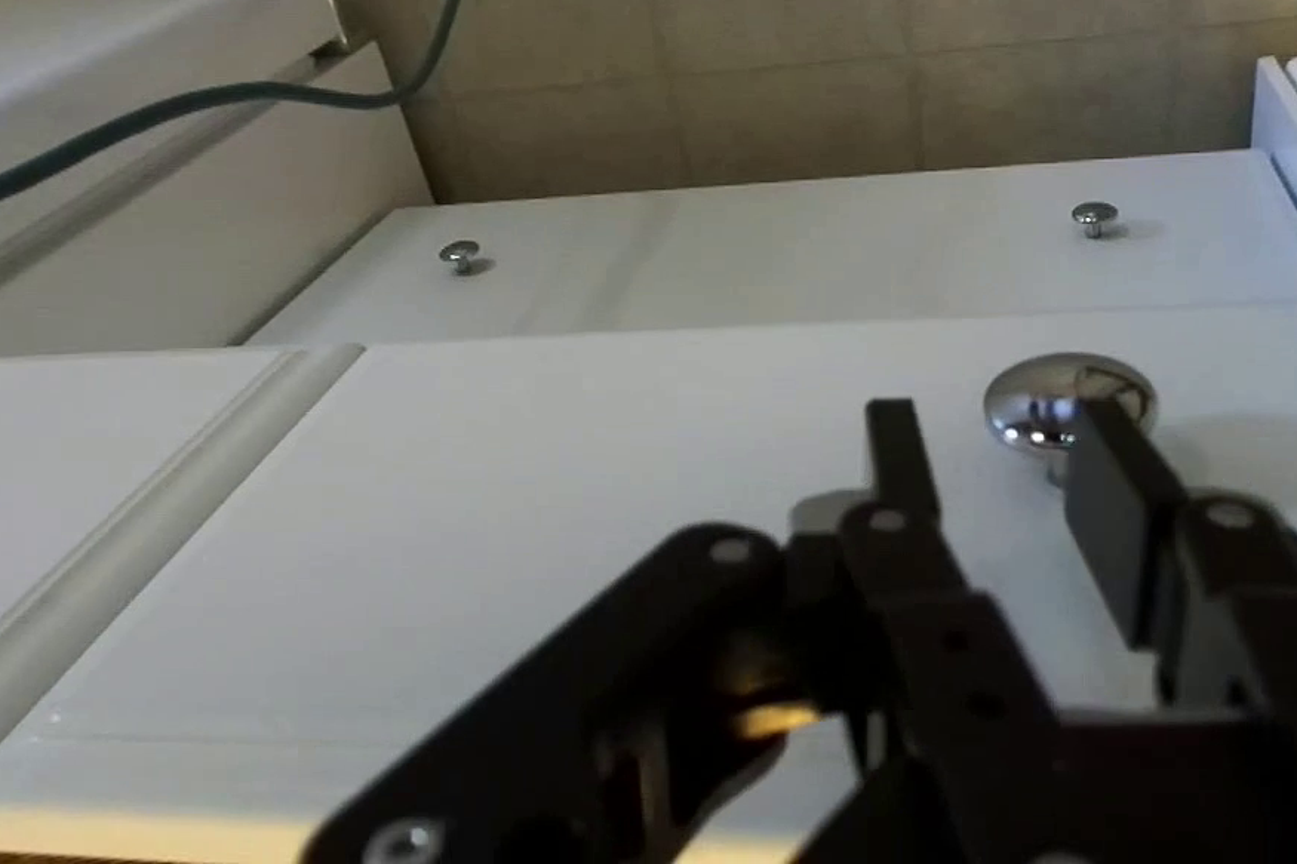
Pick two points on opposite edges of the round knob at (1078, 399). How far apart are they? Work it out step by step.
Physical span ≈ 2.8 cm
Edge pixels: (1005, 443), (1131, 368)
Apparent span = √((1131 − 1005)² + (443 − 368)²) = 147 px
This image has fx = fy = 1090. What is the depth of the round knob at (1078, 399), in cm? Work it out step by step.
Distance = focal length × physical span / apparent span = 1090 × 2.8 / 147 = 20.8 cm
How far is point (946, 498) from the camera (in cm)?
19.9
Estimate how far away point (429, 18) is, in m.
0.97
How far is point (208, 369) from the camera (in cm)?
28.1
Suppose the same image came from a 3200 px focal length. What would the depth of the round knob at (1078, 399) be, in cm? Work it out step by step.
Distance = focal length × physical span / apparent span = 3200 × 2.8 / 147 = 61.0 cm
